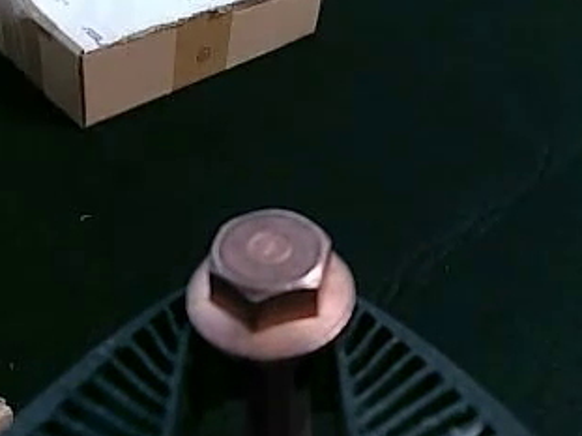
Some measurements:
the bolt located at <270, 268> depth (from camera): 110 millimeters
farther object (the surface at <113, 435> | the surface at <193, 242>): the surface at <193, 242>
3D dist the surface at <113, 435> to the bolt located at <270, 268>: 27 millimeters
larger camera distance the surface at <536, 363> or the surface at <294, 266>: the surface at <536, 363>
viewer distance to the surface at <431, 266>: 468 millimeters
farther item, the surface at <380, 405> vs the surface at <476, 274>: the surface at <476, 274>
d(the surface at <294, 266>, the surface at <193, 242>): 356 millimeters
